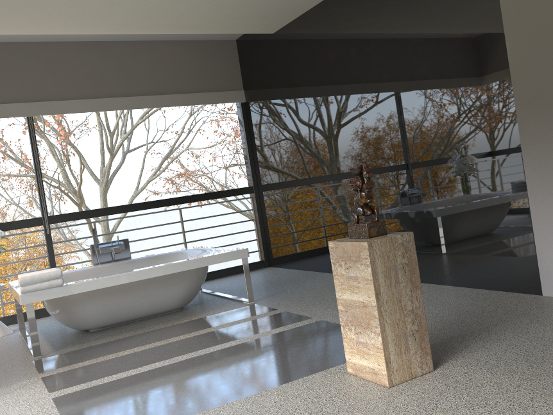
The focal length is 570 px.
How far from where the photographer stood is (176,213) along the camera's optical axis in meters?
8.60

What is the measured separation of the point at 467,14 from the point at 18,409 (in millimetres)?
3928

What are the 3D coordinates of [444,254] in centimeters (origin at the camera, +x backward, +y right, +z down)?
(-471, 138, 39)

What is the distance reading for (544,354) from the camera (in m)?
2.84

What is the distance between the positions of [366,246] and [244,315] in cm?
231

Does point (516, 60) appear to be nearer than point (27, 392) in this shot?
No

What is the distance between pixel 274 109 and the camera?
6.77 meters

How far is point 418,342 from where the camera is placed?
9.18 feet

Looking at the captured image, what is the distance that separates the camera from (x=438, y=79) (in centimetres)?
448

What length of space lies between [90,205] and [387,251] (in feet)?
20.1

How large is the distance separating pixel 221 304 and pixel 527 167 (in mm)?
2921

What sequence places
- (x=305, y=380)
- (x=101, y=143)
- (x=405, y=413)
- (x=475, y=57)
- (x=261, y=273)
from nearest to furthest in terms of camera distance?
(x=405, y=413)
(x=305, y=380)
(x=475, y=57)
(x=261, y=273)
(x=101, y=143)

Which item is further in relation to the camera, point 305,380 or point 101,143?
point 101,143

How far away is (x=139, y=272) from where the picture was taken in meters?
4.74

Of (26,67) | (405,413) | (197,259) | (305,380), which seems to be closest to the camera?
(405,413)

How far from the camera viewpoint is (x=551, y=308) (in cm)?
362

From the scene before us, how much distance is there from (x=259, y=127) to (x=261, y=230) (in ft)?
4.40

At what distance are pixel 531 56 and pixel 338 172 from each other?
7.92ft

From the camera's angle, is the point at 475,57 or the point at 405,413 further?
the point at 475,57

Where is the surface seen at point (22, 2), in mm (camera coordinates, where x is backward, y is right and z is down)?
(-4497, -2039, -1640)

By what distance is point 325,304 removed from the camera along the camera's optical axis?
4.70 m

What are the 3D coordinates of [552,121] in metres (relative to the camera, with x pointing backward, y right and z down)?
(-3.70, 1.79, -0.56)

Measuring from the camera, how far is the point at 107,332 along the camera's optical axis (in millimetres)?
4891
